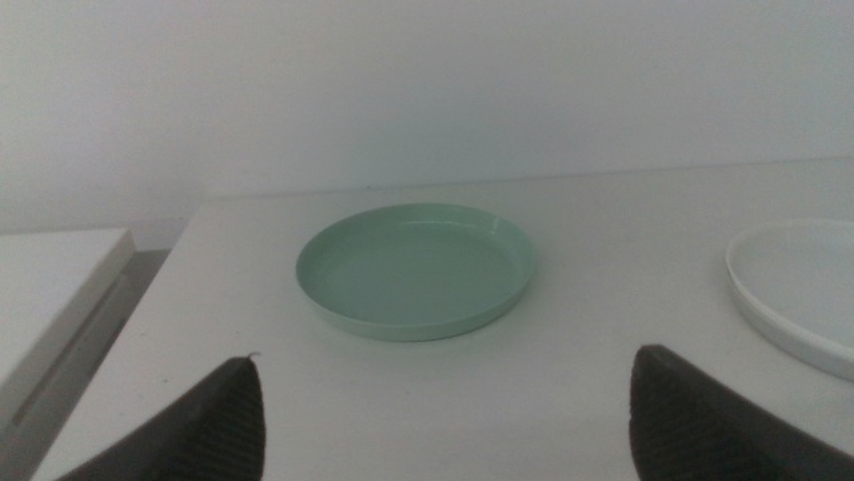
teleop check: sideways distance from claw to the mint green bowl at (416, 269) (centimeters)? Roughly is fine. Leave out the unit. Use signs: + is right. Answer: -1
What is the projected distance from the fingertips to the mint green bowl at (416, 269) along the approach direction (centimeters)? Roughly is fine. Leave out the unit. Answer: 34
